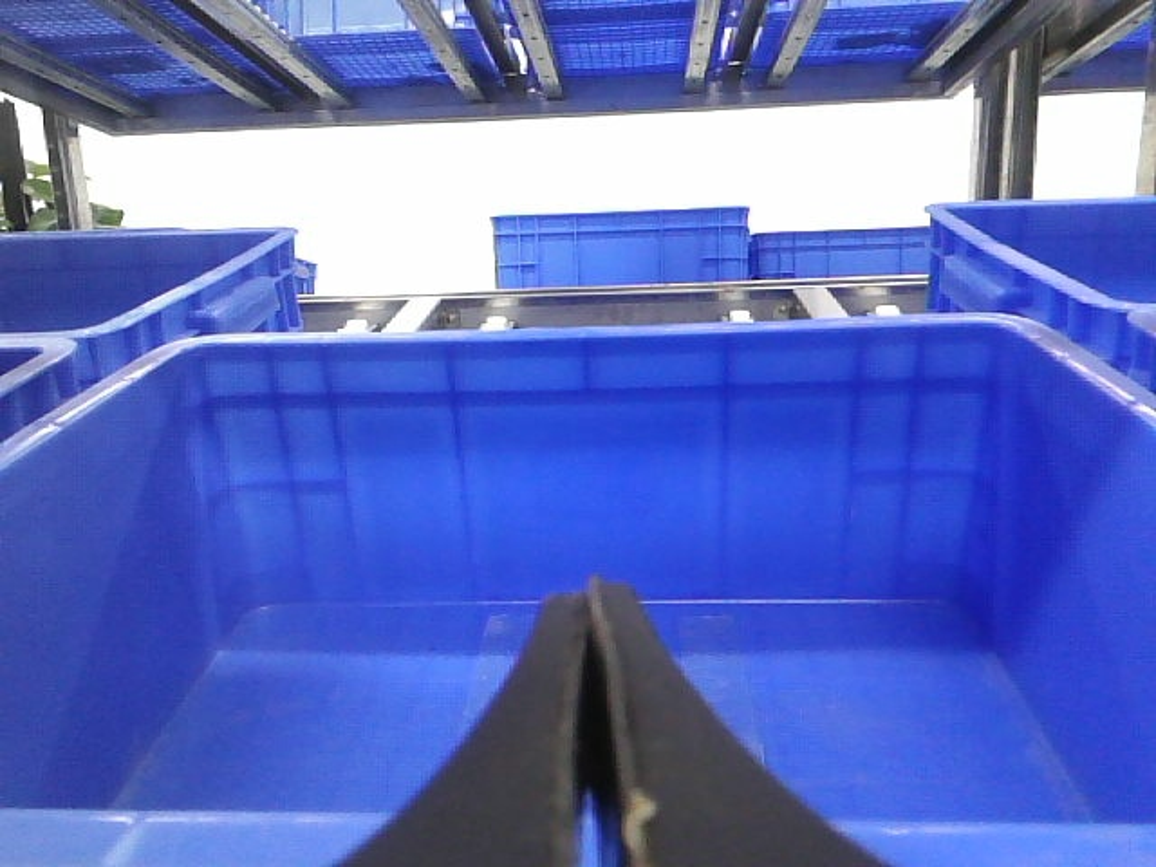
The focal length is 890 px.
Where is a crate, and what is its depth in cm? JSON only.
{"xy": [624, 248], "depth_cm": 148.0}
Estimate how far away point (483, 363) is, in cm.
44.9
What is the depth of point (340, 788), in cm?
38.7
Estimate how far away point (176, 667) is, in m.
0.43
